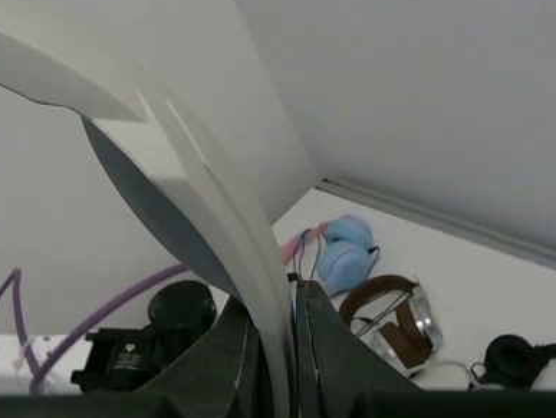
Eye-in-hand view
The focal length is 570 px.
Tell me if pixel column 490, row 217 is beyond 550 millimeters from the camera. (yes/no) -> Yes
How far does pixel column 216, row 94 lie from the point of view of this shot? Answer in millimetres. -> The picture puts pixel column 216, row 94 at a depth of 1184 millimeters.
Next: pixel column 519, row 144 or pixel column 395, row 186, which is closer to the camera? -> Of pixel column 519, row 144 and pixel column 395, row 186, the camera is closer to pixel column 519, row 144.
how far is it pixel column 216, row 94 to pixel column 286, row 108
Answer in millimetres. -> Pixel column 286, row 108 lies at a distance from pixel column 216, row 94 of about 172 millimeters.
Distance of pixel column 332, row 397 relative to pixel column 395, row 186? Answer in millimetres. -> From pixel column 395, row 186 to pixel column 332, row 397 it is 1083 millimeters.
Along the optical axis, what's the offset from pixel column 332, row 397 to pixel column 513, row 233? Answer in millimetres. -> Pixel column 513, row 233 is farther from the camera than pixel column 332, row 397 by 873 millimeters.
Give me the depth of pixel column 286, row 108. Answer in millimetres. -> Pixel column 286, row 108 has a depth from the camera of 1270 millimeters.
